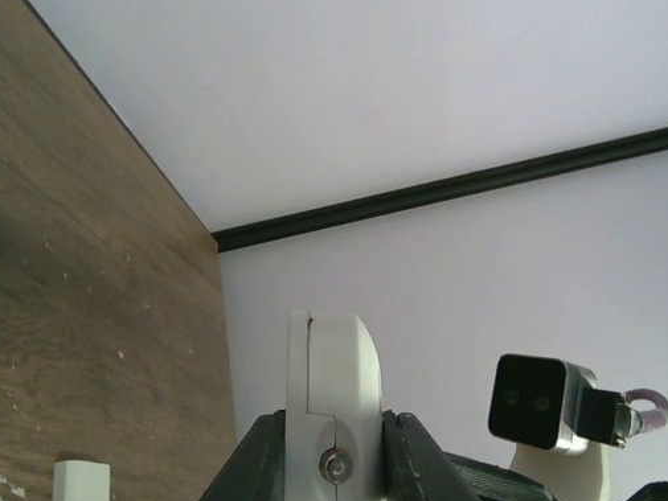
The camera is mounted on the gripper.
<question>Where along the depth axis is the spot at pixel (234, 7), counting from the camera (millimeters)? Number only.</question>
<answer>528</answer>
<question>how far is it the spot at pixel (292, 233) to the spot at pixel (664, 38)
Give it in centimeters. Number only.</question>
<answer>61.3</answer>
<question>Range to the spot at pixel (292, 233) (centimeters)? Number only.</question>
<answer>91.0</answer>
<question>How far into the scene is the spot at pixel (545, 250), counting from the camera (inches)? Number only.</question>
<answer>33.1</answer>
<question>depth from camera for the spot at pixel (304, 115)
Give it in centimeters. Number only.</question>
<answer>69.4</answer>
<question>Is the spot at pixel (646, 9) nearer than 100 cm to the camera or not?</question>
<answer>Yes.</answer>
